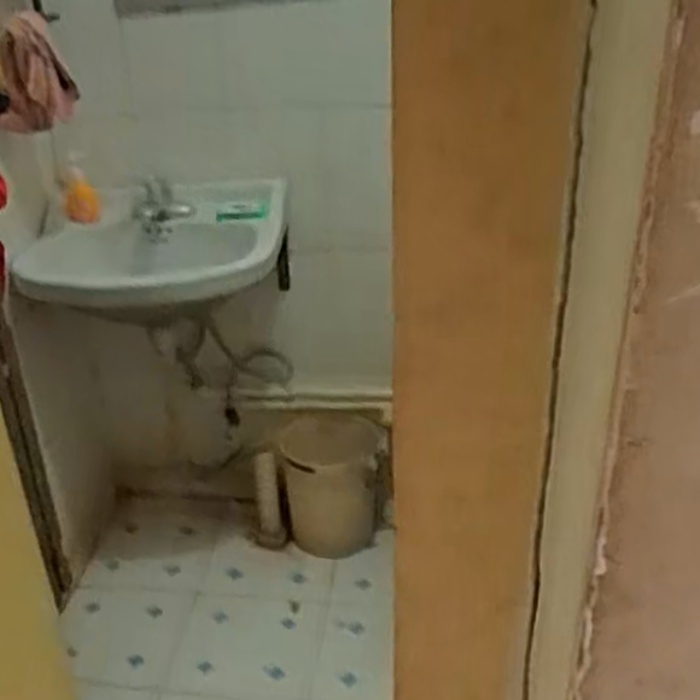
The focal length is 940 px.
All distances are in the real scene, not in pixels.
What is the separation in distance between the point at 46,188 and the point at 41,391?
1.771 feet

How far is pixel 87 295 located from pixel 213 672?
2.625ft

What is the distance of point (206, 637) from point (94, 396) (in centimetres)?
68.2

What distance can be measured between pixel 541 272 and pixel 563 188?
0.026m

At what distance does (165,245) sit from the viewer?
1939mm

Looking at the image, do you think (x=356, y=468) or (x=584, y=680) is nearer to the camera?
(x=584, y=680)

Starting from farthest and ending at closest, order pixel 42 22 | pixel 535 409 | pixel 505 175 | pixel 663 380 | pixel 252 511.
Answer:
pixel 252 511, pixel 42 22, pixel 535 409, pixel 505 175, pixel 663 380

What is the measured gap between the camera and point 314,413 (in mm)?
2301

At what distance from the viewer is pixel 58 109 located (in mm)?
1796

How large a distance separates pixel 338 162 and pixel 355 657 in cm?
101.0

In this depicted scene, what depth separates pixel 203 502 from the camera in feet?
7.508

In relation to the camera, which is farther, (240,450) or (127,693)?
(240,450)

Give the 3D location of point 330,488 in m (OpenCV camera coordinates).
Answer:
(-0.047, 0.306, 2.065)

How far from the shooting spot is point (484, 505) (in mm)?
350

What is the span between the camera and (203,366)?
7.229 feet

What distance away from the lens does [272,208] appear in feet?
6.282

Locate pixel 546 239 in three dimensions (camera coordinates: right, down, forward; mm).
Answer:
(58, -32, 300)

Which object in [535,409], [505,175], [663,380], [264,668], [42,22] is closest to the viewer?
[663,380]

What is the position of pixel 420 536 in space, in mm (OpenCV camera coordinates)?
(27, 72, 363)

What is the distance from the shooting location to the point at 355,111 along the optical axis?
1835 millimetres

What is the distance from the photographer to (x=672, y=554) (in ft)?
0.743

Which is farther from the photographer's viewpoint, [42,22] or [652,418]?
[42,22]

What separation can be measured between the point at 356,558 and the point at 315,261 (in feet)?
2.268
